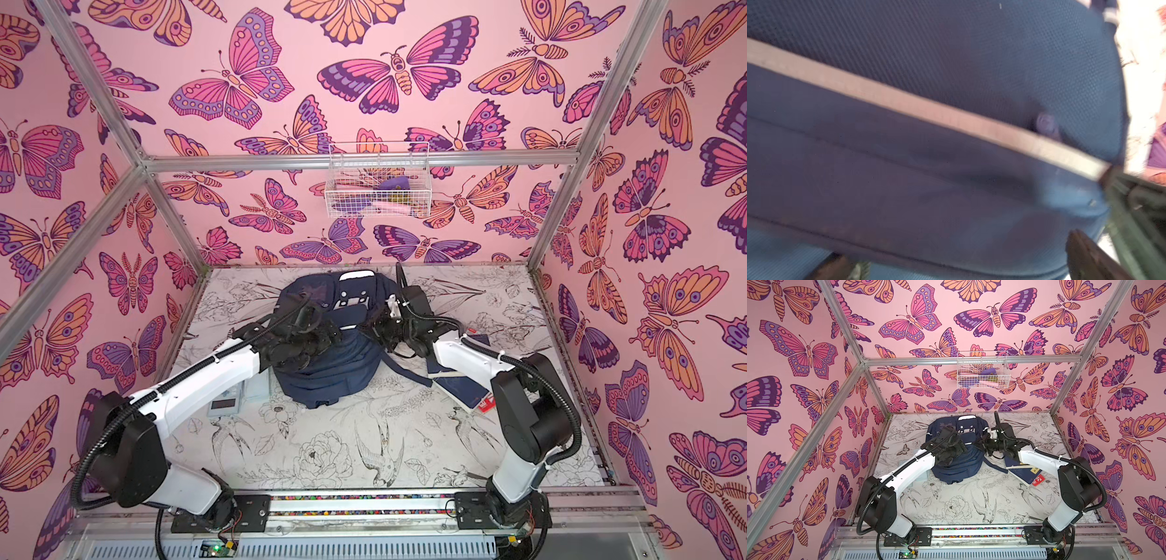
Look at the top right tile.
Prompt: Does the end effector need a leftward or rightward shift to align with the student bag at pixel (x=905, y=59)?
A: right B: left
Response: B

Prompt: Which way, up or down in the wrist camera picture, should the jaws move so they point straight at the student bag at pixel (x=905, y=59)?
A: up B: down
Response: A

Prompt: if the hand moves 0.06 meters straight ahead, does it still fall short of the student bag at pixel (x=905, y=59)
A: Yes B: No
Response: B

